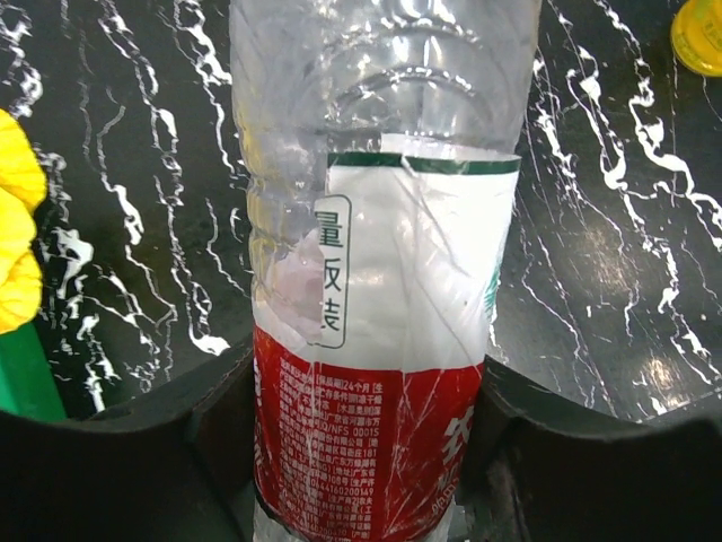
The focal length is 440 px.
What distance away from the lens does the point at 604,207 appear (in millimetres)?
345

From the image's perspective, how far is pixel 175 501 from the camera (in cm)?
6.4

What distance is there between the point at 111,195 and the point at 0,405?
0.17m

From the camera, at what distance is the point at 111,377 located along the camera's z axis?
34.6 cm

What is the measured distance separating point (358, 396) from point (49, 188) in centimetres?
39.8

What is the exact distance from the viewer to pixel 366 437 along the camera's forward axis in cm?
8.1

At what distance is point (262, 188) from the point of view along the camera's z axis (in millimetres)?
81

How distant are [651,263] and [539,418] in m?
0.33

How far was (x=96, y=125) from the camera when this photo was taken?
1.206 ft

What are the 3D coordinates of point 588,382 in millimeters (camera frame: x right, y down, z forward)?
(172, 82, 333)

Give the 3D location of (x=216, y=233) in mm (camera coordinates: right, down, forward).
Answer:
(-118, -34, 355)

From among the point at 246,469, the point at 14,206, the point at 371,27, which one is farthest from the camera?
the point at 14,206

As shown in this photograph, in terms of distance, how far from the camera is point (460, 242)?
0.245 feet

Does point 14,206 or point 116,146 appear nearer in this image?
point 14,206

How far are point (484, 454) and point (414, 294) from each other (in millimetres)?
36

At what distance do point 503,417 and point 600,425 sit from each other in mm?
16

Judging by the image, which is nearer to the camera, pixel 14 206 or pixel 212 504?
pixel 212 504

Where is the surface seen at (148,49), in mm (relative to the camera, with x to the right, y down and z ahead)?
(-184, -193, 373)

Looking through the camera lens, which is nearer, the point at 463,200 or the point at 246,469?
the point at 463,200

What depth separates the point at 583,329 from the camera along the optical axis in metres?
0.34

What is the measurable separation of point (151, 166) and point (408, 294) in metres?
0.35

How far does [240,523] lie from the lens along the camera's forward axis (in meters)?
0.09

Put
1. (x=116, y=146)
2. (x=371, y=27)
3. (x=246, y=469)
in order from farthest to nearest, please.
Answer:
(x=116, y=146) → (x=246, y=469) → (x=371, y=27)
